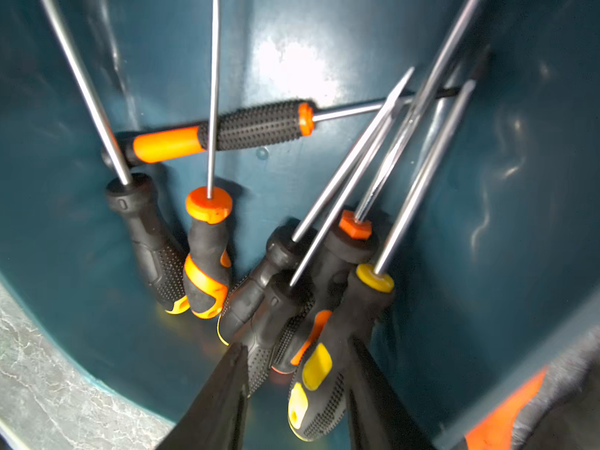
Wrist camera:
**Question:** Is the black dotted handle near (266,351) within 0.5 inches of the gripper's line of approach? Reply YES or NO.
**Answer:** NO

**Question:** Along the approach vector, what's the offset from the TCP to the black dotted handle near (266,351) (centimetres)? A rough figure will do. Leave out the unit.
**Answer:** 2

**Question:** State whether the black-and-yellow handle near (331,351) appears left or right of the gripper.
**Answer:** right

